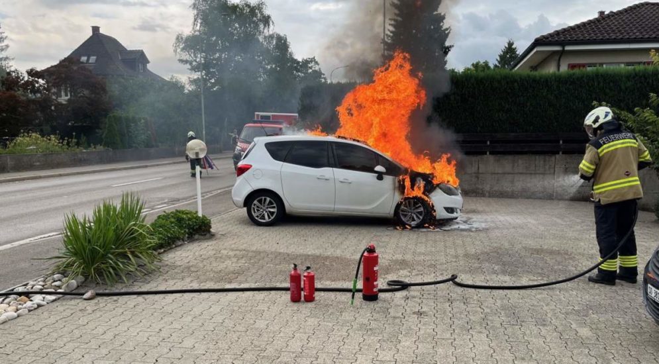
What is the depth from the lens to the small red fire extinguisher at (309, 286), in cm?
525.8
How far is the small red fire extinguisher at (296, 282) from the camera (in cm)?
524.6
